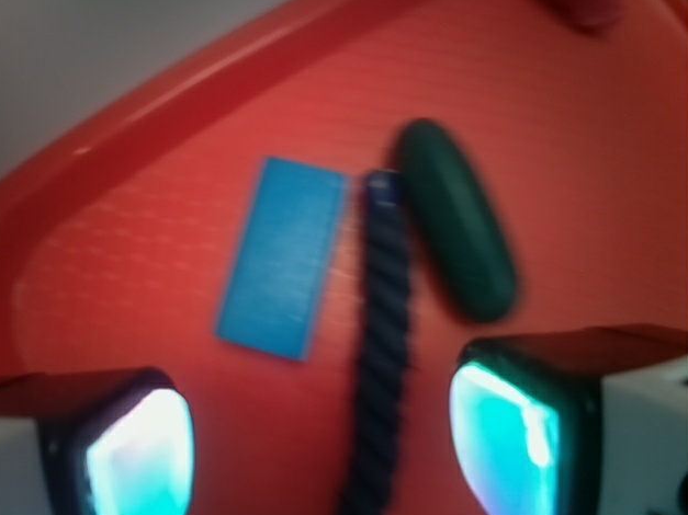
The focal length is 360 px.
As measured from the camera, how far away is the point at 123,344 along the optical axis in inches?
4.53

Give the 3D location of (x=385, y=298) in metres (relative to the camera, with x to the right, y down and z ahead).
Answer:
(0.013, 0.013, 0.112)

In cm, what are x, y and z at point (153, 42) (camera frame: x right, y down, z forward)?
(-6.3, -7.1, 11.2)

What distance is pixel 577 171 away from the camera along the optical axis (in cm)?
14.4

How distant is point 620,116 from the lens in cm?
15.1

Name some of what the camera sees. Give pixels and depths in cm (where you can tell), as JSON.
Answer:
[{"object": "rope", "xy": [378, 358]}, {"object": "blue block", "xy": [283, 256], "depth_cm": 11.4}]

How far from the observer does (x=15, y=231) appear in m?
0.110

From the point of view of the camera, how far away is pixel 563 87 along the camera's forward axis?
0.150 meters

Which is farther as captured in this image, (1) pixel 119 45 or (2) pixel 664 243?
(2) pixel 664 243

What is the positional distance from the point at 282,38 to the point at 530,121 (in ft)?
0.333

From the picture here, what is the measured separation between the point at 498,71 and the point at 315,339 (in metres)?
0.130

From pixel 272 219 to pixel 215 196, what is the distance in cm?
2.7

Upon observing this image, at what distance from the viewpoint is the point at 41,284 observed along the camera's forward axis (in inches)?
4.55

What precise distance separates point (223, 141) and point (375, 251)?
0.228 ft

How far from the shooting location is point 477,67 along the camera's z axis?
0.147 meters

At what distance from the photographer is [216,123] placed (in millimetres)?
131
